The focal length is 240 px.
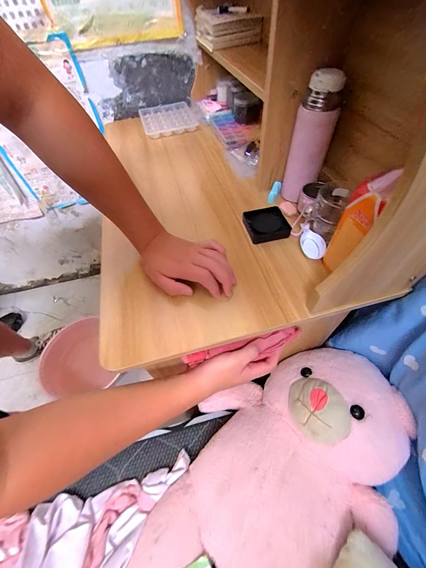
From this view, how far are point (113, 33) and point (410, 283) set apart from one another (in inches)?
37.42

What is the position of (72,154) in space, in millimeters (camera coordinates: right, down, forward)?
(-196, -181, 332)

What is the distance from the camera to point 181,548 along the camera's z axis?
0.42m

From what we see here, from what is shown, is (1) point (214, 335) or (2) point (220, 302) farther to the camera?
(2) point (220, 302)

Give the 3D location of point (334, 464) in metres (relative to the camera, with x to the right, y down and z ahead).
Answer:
(0.215, 0.319, 0.419)

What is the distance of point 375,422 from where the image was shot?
41.2 centimetres

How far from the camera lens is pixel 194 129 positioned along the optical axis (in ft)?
2.42

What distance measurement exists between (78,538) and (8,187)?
3.544 feet

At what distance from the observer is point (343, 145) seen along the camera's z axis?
0.44 m

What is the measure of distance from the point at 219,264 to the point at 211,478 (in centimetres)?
41.5

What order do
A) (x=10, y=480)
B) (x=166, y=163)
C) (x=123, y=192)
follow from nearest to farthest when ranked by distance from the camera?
1. (x=10, y=480)
2. (x=123, y=192)
3. (x=166, y=163)

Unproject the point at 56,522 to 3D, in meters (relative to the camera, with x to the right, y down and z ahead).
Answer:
(-0.307, 0.468, 0.468)

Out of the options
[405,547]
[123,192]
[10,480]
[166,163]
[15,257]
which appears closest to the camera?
[10,480]

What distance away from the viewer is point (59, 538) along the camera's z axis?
45.0cm

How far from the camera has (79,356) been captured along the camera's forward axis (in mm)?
1092

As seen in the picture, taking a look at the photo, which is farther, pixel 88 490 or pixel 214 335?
pixel 88 490

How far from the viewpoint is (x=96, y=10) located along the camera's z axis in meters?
0.62

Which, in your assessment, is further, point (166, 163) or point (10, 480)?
point (166, 163)

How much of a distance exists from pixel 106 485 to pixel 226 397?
31.9 cm

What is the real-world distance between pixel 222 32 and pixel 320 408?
903 mm

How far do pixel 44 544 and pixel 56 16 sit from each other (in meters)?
1.19

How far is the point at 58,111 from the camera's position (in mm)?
302

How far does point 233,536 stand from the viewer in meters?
0.41
